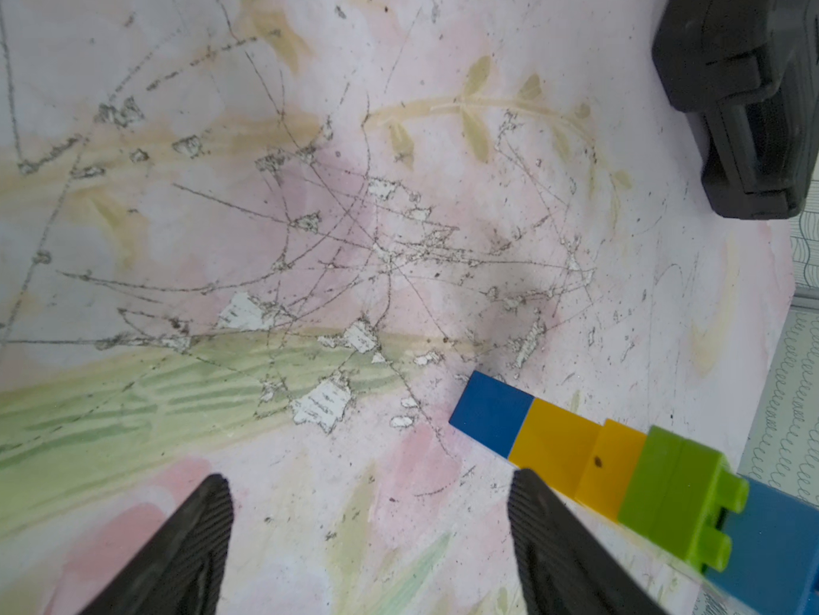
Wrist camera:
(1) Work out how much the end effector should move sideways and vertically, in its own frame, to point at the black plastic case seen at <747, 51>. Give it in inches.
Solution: 9.8 in right, 3.6 in up.
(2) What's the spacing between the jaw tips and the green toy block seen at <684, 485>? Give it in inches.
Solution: 3.8 in.
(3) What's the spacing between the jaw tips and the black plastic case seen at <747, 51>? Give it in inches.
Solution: 13.8 in.
